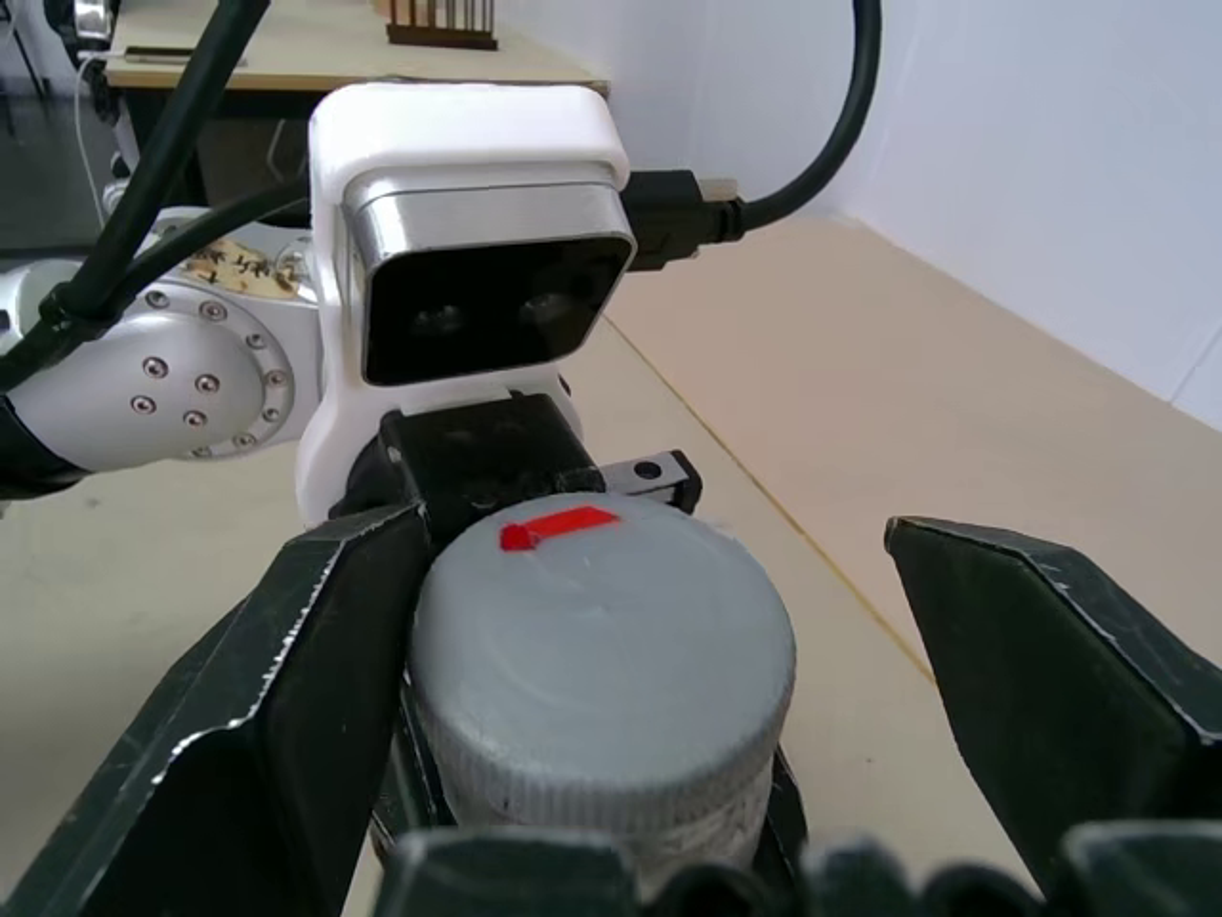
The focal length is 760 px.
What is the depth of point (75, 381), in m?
0.184
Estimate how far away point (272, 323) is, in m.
0.196
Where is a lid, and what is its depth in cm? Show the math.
Location: (598, 648)
Opposite edges: (414, 647), (792, 677)
Span in pixels = sqrt((792 - 414)**2 + (677 - 647)**2) = 379 px
Actual span ~ 4.3 cm
Distance = focal length * actual span / span in pixels = 760 * 4.3 / 379 = 8.6 cm
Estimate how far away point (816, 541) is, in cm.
41.2
